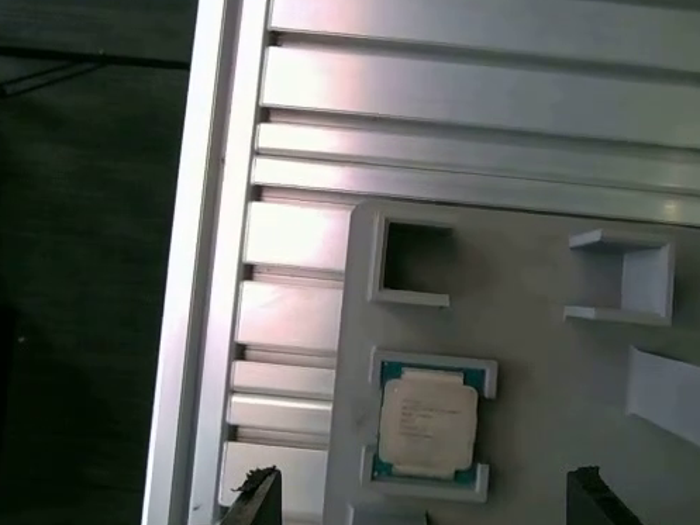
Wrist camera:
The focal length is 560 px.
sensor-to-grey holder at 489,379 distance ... 0.254 metres
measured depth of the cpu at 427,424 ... 0.253 metres
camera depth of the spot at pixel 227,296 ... 0.283 metres
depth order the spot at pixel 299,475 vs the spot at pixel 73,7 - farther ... The spot at pixel 73,7
